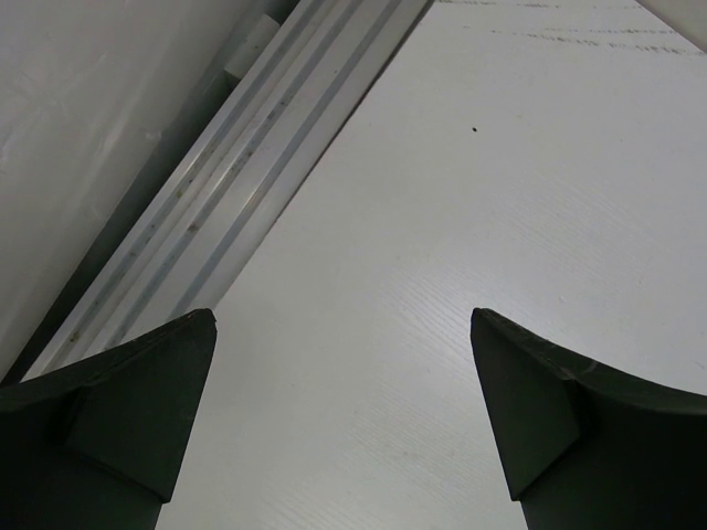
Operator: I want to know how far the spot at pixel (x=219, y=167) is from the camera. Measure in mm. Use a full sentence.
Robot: Measured from the camera, the spot at pixel (x=219, y=167) is 386 millimeters away.
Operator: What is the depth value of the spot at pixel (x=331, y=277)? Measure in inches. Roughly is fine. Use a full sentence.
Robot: Looking through the camera, the spot at pixel (x=331, y=277) is about 14 inches away.
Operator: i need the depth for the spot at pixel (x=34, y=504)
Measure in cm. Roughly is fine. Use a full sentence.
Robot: The camera sees the spot at pixel (x=34, y=504) at a depth of 7 centimeters.
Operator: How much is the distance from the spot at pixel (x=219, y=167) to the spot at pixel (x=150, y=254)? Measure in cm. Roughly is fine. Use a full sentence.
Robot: The real-world distance between the spot at pixel (x=219, y=167) and the spot at pixel (x=150, y=254) is approximately 10 centimeters.
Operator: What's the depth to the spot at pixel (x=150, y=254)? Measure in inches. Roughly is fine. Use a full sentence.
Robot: The spot at pixel (x=150, y=254) lies at roughly 15 inches from the camera.
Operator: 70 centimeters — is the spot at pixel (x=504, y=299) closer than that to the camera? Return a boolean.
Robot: true
